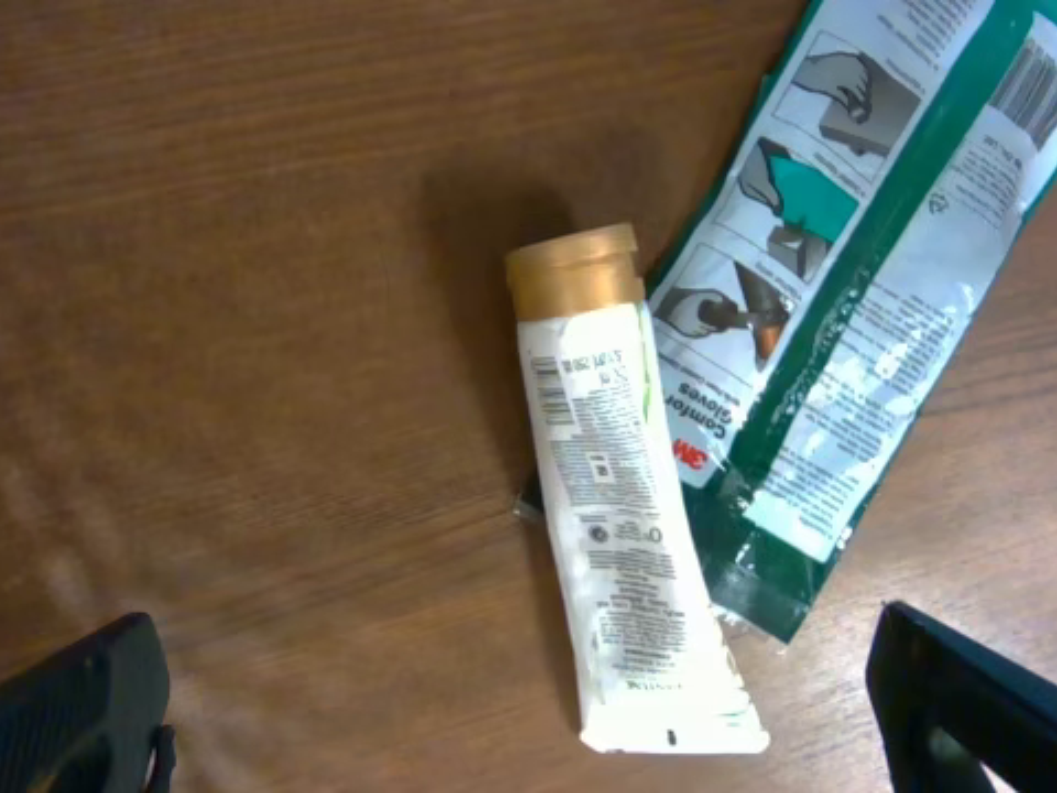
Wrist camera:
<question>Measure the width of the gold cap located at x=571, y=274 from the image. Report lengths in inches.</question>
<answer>~1.0 inches</answer>
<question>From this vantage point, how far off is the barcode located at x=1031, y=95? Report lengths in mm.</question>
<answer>~294 millimetres</answer>
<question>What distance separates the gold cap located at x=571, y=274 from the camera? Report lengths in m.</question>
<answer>~0.240 metres</answer>
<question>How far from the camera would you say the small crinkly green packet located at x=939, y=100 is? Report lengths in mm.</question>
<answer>~288 millimetres</answer>
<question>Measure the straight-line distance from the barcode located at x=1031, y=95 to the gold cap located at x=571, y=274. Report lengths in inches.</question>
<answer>~8.7 inches</answer>
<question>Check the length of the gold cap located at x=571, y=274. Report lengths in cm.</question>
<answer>~4.3 centimetres</answer>
